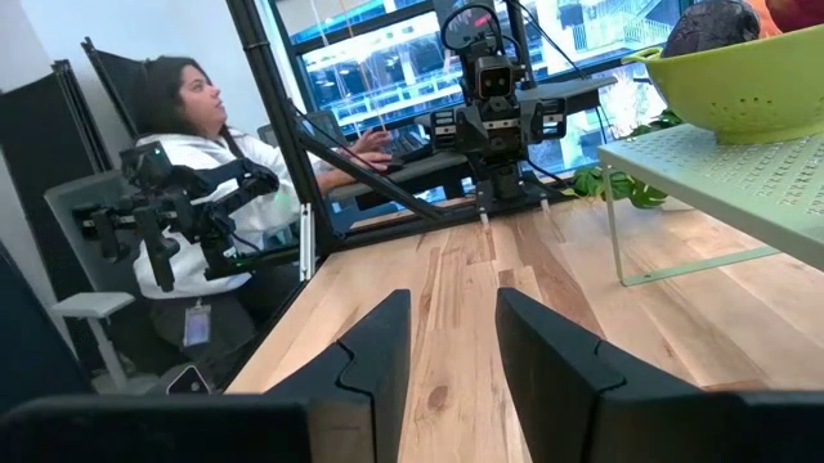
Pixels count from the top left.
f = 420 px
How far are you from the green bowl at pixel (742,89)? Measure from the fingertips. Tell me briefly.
The gap is 260 millimetres.

